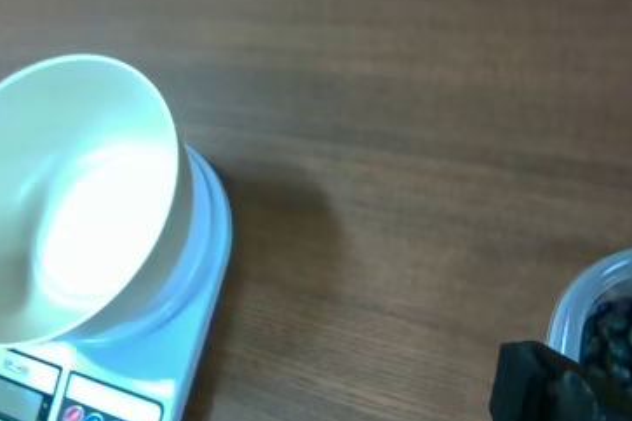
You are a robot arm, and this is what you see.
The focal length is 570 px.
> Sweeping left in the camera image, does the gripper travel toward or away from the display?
toward
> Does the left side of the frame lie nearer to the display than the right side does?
yes
